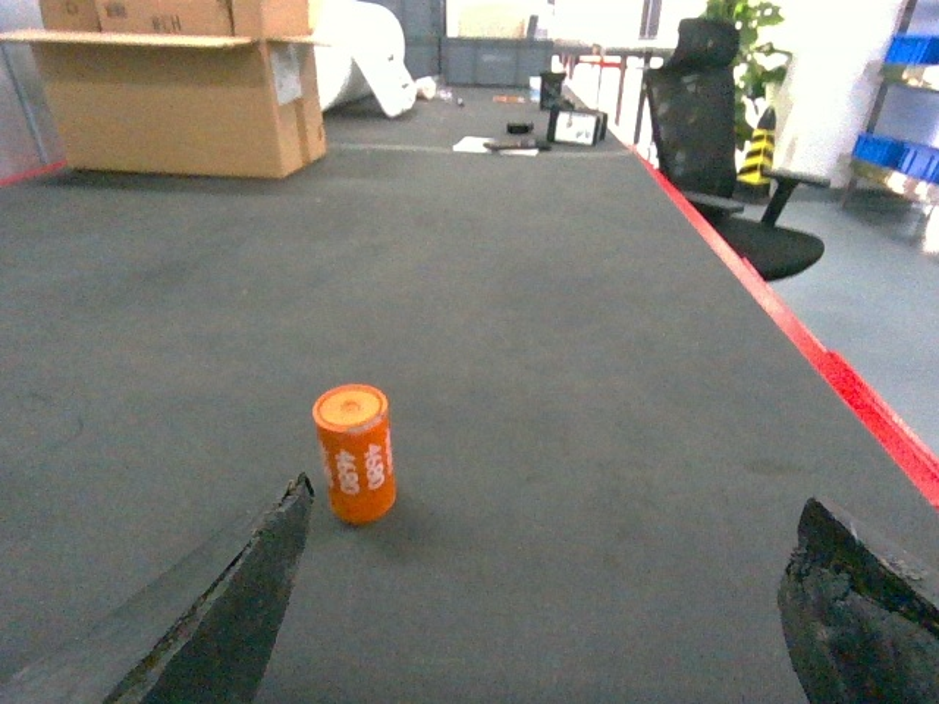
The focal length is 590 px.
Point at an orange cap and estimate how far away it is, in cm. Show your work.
Position in the image: (355, 452)
Edge pixels: (345, 384), (372, 521)
Span in pixels = √((372 - 345)² + (521 - 384)²) = 140 px
Actual span ≈ 9.2 cm
Distance from the camera = focal length · actual span / span in pixels = 590 · 9.2 / 140 = 38.8 cm
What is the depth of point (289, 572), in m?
0.094
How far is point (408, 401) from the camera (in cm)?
51.1
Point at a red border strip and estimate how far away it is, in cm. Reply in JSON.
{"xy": [822, 367], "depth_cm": 58.4}
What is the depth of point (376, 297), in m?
0.703
